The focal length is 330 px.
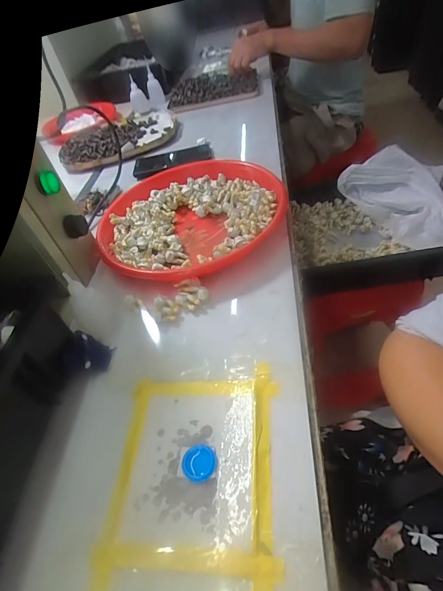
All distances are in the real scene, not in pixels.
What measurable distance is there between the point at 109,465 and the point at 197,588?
0.12m

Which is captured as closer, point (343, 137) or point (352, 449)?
point (352, 449)

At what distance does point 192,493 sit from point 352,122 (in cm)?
128.4

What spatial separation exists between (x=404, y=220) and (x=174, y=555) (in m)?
0.72

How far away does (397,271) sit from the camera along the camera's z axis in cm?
65.8

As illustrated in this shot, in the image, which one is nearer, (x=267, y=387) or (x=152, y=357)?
(x=267, y=387)

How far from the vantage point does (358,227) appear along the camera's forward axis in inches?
32.18

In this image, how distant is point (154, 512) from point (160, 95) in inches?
42.83

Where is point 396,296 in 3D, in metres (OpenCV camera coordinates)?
(0.389, 0.002, 0.729)

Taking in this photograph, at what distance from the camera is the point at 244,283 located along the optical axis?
0.42m

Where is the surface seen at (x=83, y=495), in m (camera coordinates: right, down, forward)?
(-0.120, 0.174, 0.286)

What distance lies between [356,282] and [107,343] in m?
0.51

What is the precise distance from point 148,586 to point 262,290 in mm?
298

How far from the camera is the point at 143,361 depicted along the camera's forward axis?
1.219 ft

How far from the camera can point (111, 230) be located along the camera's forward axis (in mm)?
526

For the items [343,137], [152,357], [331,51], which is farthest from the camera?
[343,137]

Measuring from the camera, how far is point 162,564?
24.4cm

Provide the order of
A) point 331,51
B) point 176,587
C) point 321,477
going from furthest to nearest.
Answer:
point 331,51
point 321,477
point 176,587

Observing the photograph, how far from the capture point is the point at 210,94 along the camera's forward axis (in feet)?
2.96

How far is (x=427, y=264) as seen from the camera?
642 millimetres

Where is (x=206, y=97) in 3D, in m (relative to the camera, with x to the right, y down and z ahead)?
(-0.042, -0.549, 0.912)

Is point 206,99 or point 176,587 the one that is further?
point 206,99

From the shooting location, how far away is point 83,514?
27.6cm
